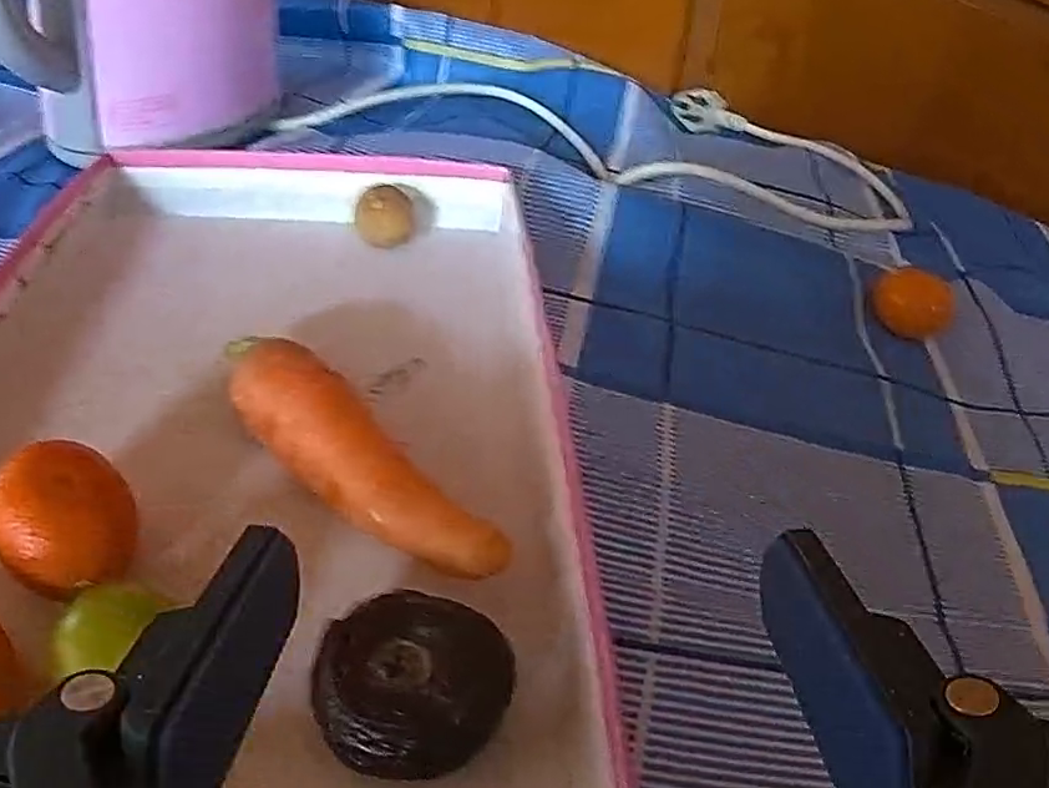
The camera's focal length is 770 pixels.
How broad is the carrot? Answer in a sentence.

I'd say 2.5 centimeters.

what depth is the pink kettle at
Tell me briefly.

32.0 centimeters or so.

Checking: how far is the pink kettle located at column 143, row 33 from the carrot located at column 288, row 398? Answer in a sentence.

My estimate is 23.7 centimeters.

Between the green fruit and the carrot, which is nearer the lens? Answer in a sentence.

That would be the green fruit.

